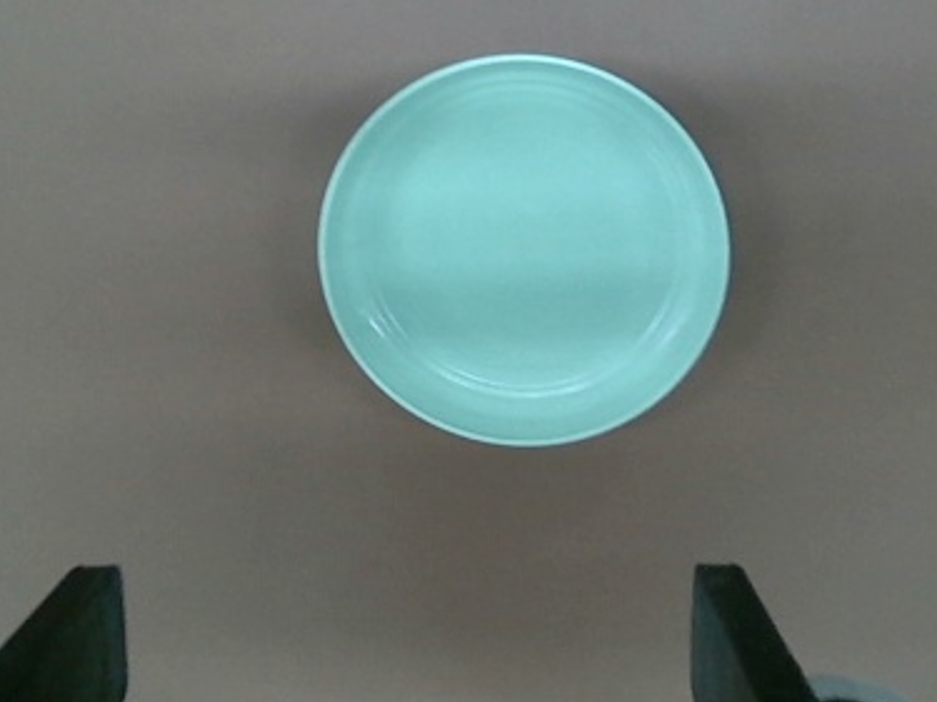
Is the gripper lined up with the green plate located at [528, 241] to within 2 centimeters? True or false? false
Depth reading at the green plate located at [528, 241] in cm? 48.5 centimeters
